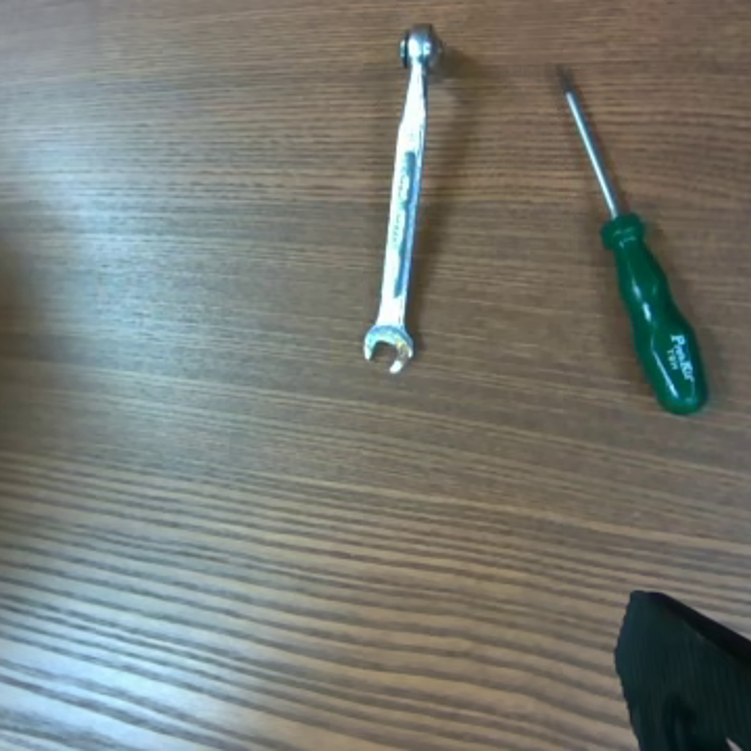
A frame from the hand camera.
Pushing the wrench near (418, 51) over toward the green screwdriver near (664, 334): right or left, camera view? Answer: Right
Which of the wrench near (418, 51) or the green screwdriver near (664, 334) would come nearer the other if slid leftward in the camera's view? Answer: The green screwdriver
